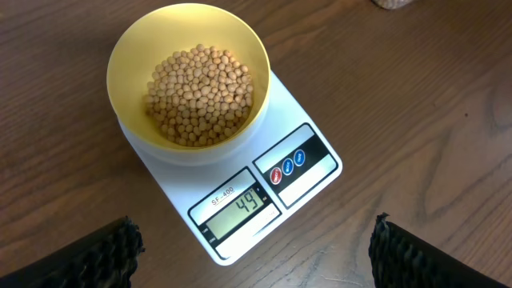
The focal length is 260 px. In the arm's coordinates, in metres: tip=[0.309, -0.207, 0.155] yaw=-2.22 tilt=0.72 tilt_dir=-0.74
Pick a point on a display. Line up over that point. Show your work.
Display: at (239, 210)
Spot straight below the gripper: (243, 223)
Error right in the image ≈ -0.005 m
Error up in the image ≈ 0.011 m
Image right, in the arm's axes = (cos(yaw), sin(yaw)) = (cos(-2.22), sin(-2.22)) = (-0.605, -0.797)
Image up, in the arm's axes = (-sin(yaw), cos(yaw)) = (0.797, -0.605)
Move = error right * image right + error up * image up = -0.005 * (-0.605, -0.797) + 0.011 * (0.797, -0.605) = (0.012, -0.003) m
New position = tip + move = (0.309, -0.207) + (0.012, -0.003) = (0.321, -0.210) m
Length of the move = sqrt(0.012^2 + (-0.003)^2) = 0.012 m
Lined up before the move (within 0.02 m)? 0.012 < 0.02, so yes
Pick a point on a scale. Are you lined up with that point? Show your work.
Scale: at (311, 188)
Spot straight below the gripper: (243, 223)
Error right in the image ≈ 0.064 m
Error up in the image ≈ 0.032 m
Image right, in the arm's axes = (cos(yaw), sin(yaw)) = (cos(-2.22), sin(-2.22)) = (-0.605, -0.797)
Image up, in the arm's axes = (-sin(yaw), cos(yaw)) = (0.797, -0.605)
Move = error right * image right + error up * image up = 0.064 * (-0.605, -0.797) + 0.032 * (0.797, -0.605) = (-0.013, -0.070) m
New position = tip + move = (0.309, -0.207) + (-0.013, -0.070) = (0.296, -0.277) m
Length of the move = sqrt((-0.013)^2 + (-0.070)^2) = 0.071 m
Lined up (within 0.02 m)? 0.071 >= 0.02, so no
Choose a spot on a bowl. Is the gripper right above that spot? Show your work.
Bowl: at (127, 48)
Spot straight below the gripper: (243, 223)
Error right in the image ≈ -0.094 m
Error up in the image ≈ 0.128 m
Image right, in the arm's axes = (cos(yaw), sin(yaw)) = (cos(-2.22), sin(-2.22)) = (-0.605, -0.797)
Image up, in the arm's axes = (-sin(yaw), cos(yaw)) = (0.797, -0.605)
Move = error right * image right + error up * image up = -0.094 * (-0.605, -0.797) + 0.128 * (0.797, -0.605) = (0.159, -0.003) m
New position = tip + move = (0.309, -0.207) + (0.159, -0.003) = (0.468, -0.210) m
Length of the move = sqrt(0.159^2 + (-0.003)^2) = 0.159 m
Lined up (within 0.02 m)? 0.159 >= 0.02, so no
